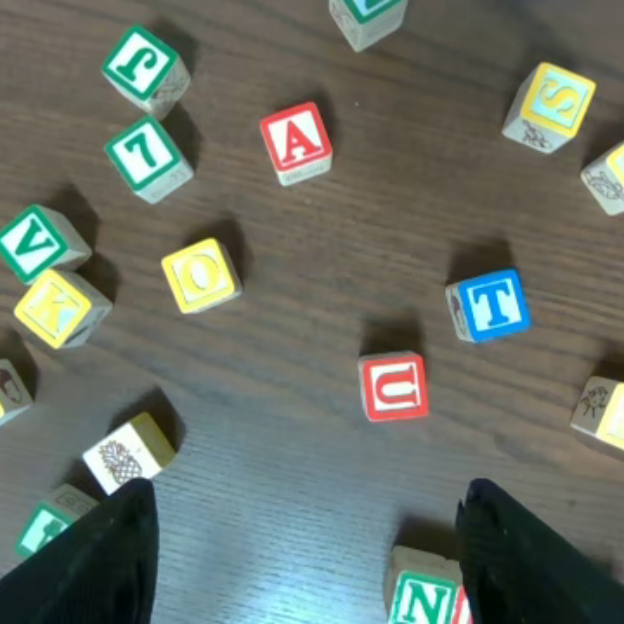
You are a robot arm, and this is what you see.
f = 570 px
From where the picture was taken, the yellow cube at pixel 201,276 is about 28 centimetres away.
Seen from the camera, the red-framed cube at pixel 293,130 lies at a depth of 28 centimetres.
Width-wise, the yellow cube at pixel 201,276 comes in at 3 centimetres.
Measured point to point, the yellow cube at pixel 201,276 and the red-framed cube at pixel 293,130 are 9 centimetres apart.
